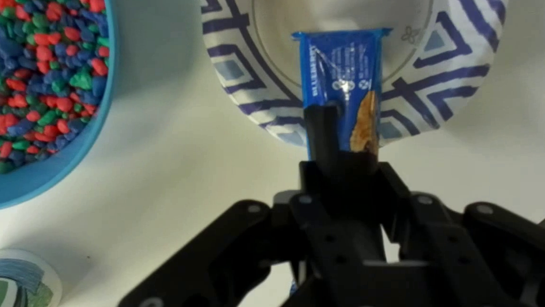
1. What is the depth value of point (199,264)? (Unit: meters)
0.093 meters
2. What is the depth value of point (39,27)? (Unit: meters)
0.163 meters
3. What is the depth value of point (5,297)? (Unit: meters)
0.216 meters
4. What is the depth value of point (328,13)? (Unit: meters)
0.191 meters
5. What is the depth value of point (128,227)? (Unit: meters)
0.243 meters
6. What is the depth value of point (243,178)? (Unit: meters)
0.228 meters
